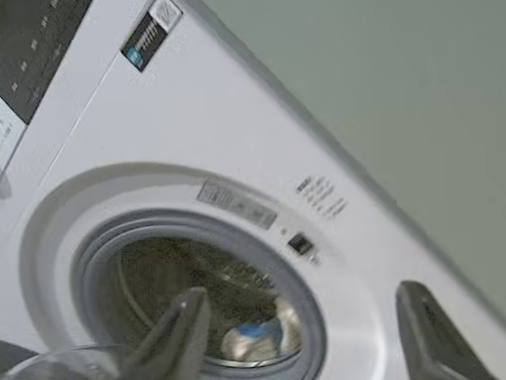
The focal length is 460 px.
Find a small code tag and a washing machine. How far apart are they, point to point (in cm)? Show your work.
Small code tag: pixel (217, 196), depth ≈ 45.3 cm
Washing machine: pixel (134, 177), depth ≈ 45.6 cm
Offset across the image ≈ 8.6 cm
Depth offset = 45.6 - 45.3 = 0.3 cm
Total distance = √(offset across the image² + depth offset²) = √(8.6² + 0.3²) = 8.6 cm
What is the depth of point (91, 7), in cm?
37.5
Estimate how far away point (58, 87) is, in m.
0.419
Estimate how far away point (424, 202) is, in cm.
40.1
